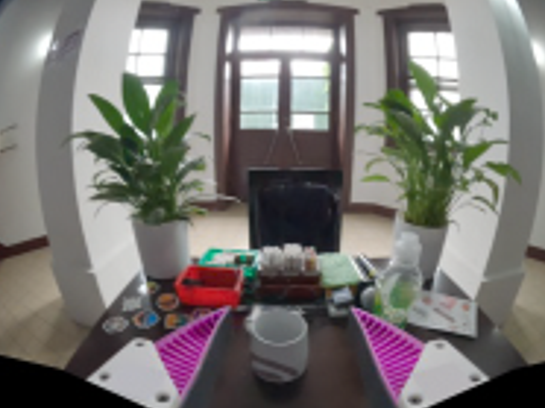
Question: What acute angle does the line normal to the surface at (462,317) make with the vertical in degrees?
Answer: 2

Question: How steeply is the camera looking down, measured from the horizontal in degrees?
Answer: 17

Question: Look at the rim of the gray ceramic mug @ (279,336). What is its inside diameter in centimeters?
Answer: 7.4

